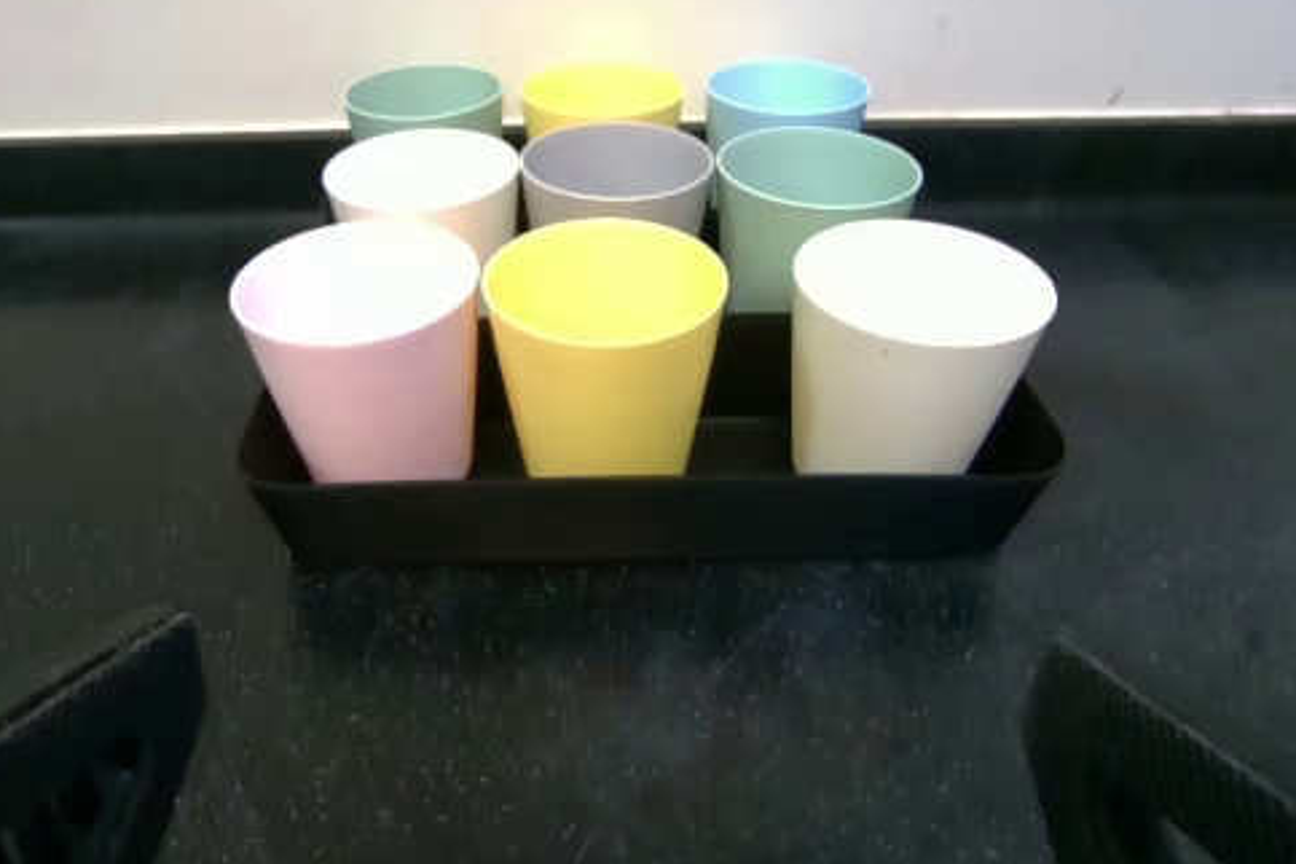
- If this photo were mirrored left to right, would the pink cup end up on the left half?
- no
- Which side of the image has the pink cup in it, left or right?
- left
